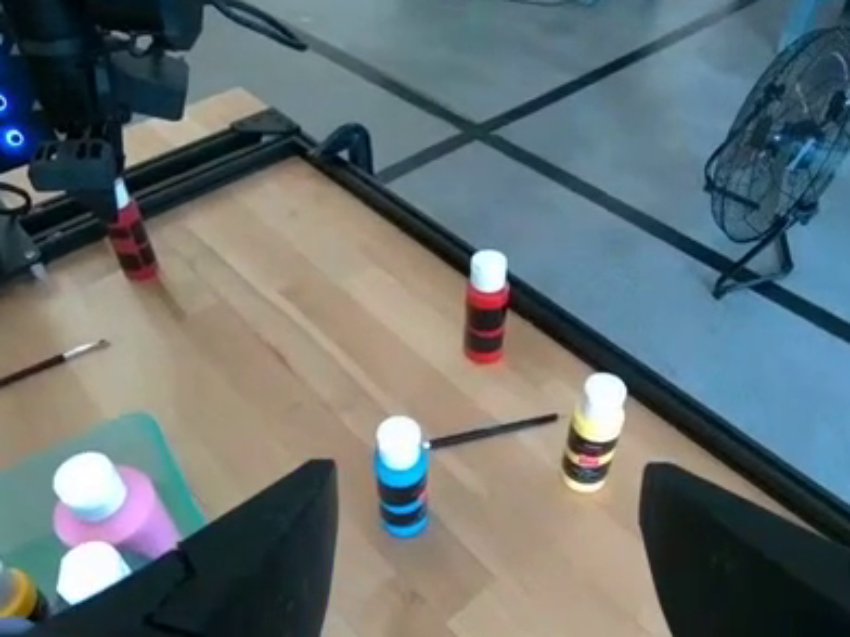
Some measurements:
Question: Rebuilding this photo as paper cutout layers, should the big pink bottle at pixel (x=109, y=510) be placed behind the red paint bottle at pixel (x=488, y=289)?
A. yes
B. no
Answer: B

Question: With y measured upward from the image's bottom edge, is the y of the blue bottle at pixel (x=402, y=453) less than the y of the red paint bottle at pixel (x=488, y=289)?
A. no
B. yes
Answer: B

Question: Tap the big pink bottle at pixel (x=109, y=510) on its right side, camera view. Does the big pink bottle at pixel (x=109, y=510) end up closer or farther, relative to the red paint bottle at pixel (x=488, y=289)?
A. farther
B. closer
Answer: A

Question: Would you disagree or agree that, from the camera's view, the big pink bottle at pixel (x=109, y=510) is not on the gripper's right?
A. agree
B. disagree
Answer: A

